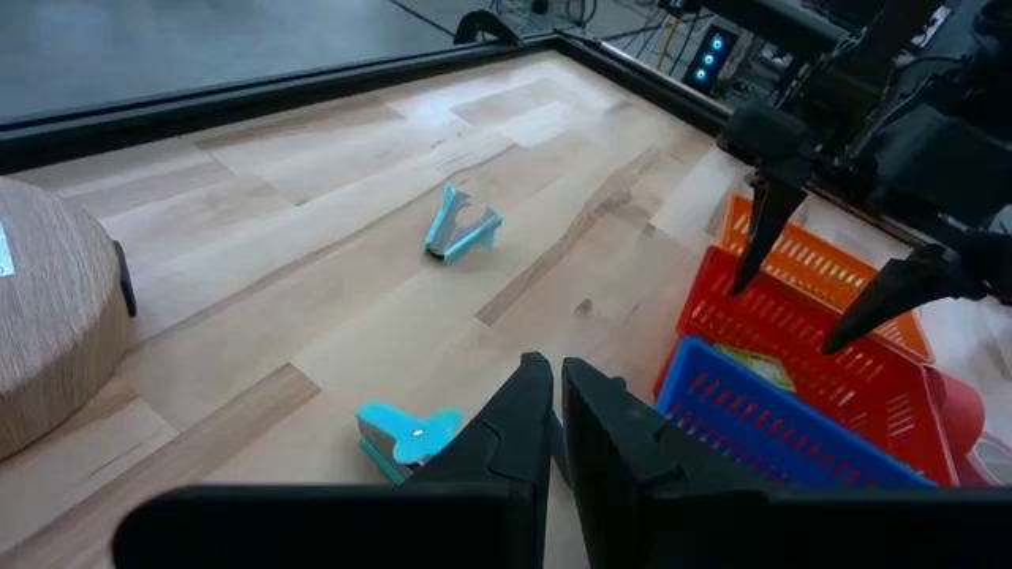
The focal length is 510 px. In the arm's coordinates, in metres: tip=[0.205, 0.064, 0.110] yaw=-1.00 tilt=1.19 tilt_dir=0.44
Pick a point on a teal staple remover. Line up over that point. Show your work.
Teal staple remover: pixel (451, 237)
Going straight down, the gripper lands: below the picture
Error right in the picture ~ -0.012 m
Error up in the picture ~ 0.217 m
Picture right, in the arm's axes = (cos(yaw), sin(yaw)) = (cos(-1.00), sin(-1.00)) = (0.540, -0.841)
Picture up, in the arm's axes = (-sin(yaw), cos(yaw)) = (0.841, 0.540)
Move = error right * picture right + error up * picture up = -0.012 * (0.540, -0.841) + 0.217 * (0.841, 0.540) = (0.176, 0.127) m
New position = tip + move = (0.205, 0.064) + (0.176, 0.127) = (0.381, 0.191) m
Distance to move = sqrt(0.176**2 + 0.127**2) = 0.217 m
Lined up to begin with (within 0.02 m)? 0.217 >= 0.02, so no
